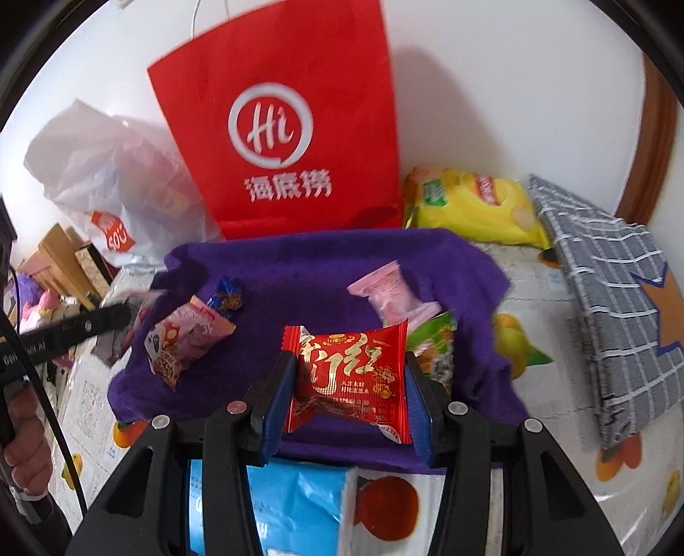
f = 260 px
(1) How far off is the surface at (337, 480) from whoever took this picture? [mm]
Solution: 113 millimeters
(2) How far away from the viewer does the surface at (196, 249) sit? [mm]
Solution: 292 millimeters
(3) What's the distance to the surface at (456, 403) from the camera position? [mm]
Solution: 74 millimeters
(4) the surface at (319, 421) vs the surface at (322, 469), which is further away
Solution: the surface at (319, 421)
